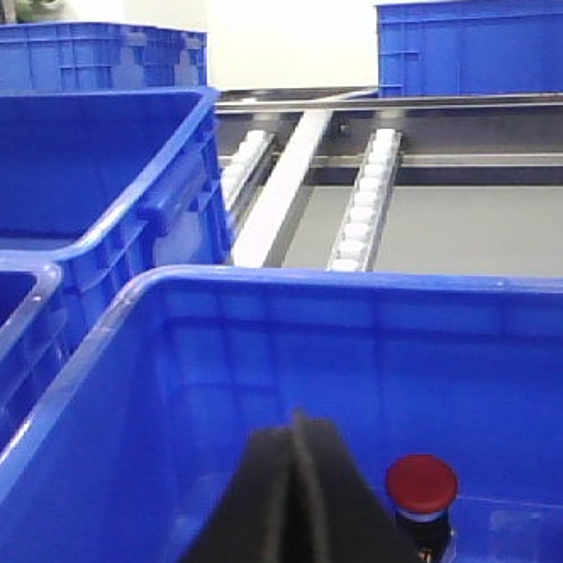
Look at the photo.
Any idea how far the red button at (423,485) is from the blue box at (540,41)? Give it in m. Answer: 1.152
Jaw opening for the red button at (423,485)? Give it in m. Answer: 0.037
